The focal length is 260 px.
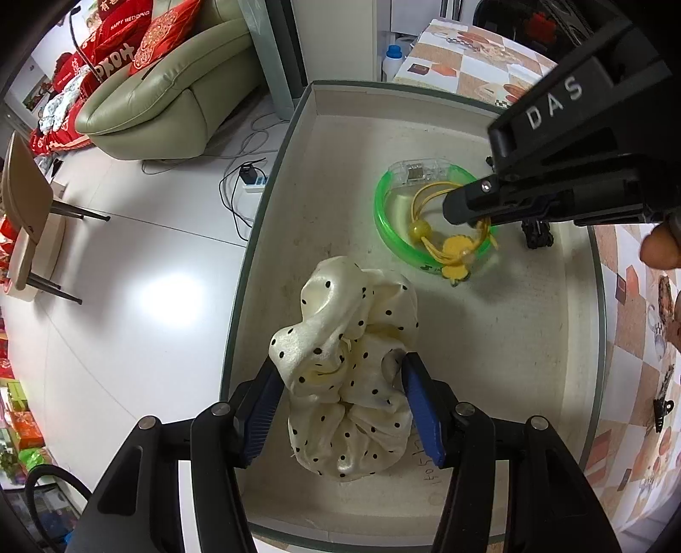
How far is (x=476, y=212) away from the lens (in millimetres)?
109

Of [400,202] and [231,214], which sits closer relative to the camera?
[400,202]

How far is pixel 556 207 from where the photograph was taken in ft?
0.316

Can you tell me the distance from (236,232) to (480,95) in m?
0.775

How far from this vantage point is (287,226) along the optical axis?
15.1 cm

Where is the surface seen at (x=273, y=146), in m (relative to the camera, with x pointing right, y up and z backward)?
(-0.268, 0.546, -0.864)

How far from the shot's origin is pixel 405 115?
0.170m

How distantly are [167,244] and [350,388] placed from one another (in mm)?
985

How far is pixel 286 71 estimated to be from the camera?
655 millimetres

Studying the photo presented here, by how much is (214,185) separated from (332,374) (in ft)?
3.231

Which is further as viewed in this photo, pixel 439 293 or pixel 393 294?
pixel 439 293

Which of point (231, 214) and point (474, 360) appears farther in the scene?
point (231, 214)

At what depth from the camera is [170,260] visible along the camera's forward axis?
0.787 metres

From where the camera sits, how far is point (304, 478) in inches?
4.63

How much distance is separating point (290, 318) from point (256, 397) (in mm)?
63

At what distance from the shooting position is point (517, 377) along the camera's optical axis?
12.4 cm

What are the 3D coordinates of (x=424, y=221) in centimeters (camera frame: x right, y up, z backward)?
(4.6, 3.9, -14.0)

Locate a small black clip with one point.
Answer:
[662,411]
